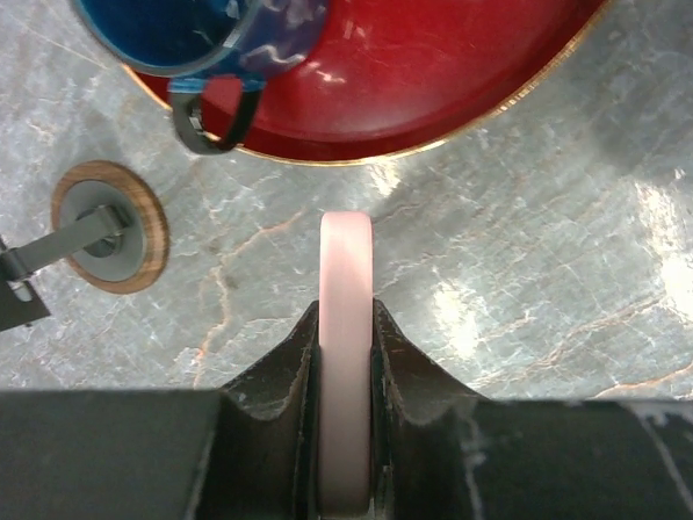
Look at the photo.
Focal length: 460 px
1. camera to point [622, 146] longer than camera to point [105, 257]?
no
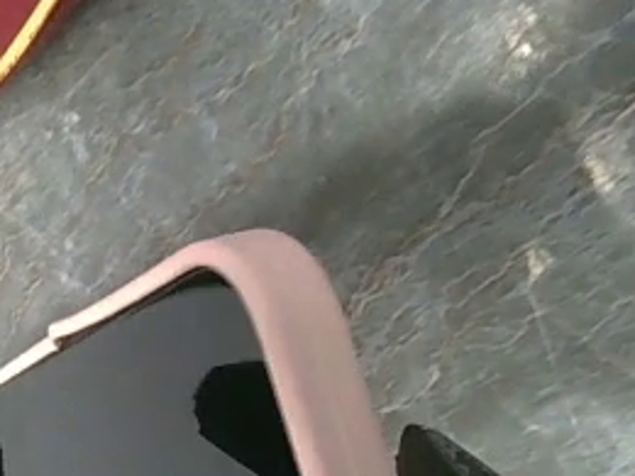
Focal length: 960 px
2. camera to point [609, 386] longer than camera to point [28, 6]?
no
